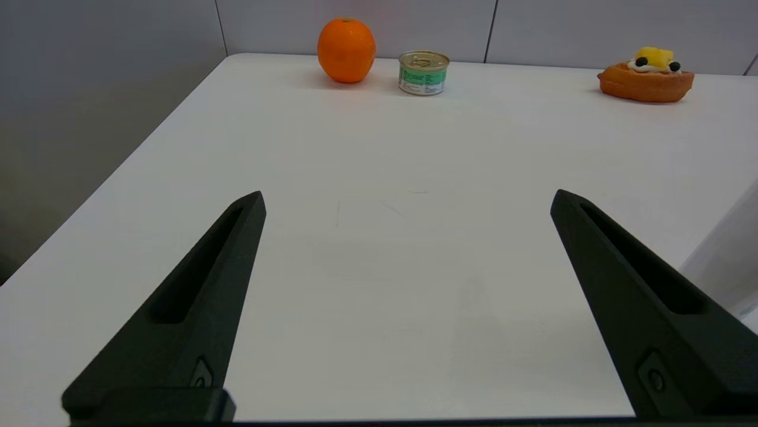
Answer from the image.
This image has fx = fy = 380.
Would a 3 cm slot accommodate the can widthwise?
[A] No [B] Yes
[A] No
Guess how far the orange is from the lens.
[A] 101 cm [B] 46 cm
[B] 46 cm
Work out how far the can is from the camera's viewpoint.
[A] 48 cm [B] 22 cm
[A] 48 cm
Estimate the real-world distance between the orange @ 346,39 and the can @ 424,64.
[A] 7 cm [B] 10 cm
[B] 10 cm
